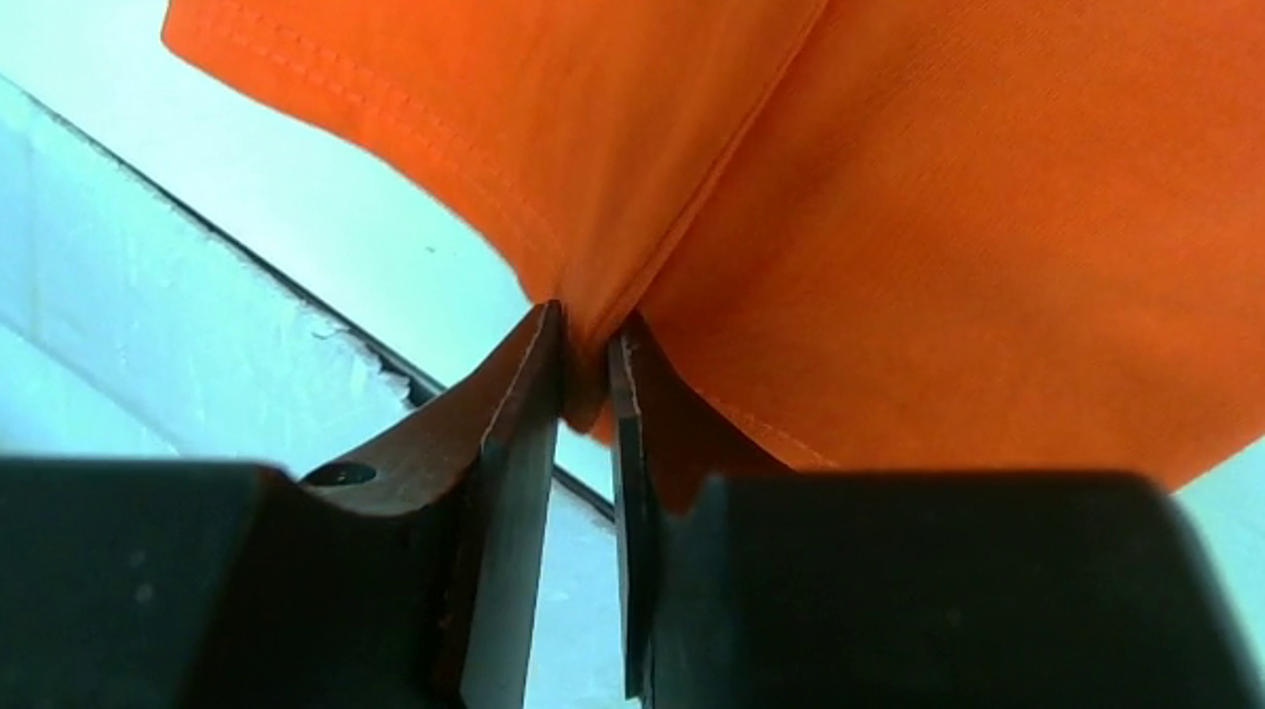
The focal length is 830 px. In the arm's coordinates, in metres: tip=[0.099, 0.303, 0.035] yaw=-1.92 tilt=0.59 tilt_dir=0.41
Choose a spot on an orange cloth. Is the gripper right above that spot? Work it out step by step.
Orange cloth: pixel (845, 45)
Spot straight below the gripper: (584, 328)
Gap right in the picture ~ 0.038 m
Gap up in the picture ~ 0.053 m
Picture right, in the arm's axes = (cos(yaw), sin(yaw)) = (cos(-1.92), sin(-1.92)) = (-0.342, -0.940)
Picture up, in the arm's axes = (-sin(yaw), cos(yaw)) = (0.940, -0.342)
Move = gap right * picture right + gap up * picture up = 0.038 * (-0.342, -0.940) + 0.053 * (0.940, -0.342) = (0.037, -0.054) m
New position = tip + move = (0.099, 0.303) + (0.037, -0.054) = (0.136, 0.249) m
Length of the move = sqrt(0.037**2 + (-0.054)**2) = 0.065 m
Lined up (within 0.02 m)? 0.065 >= 0.02, so no
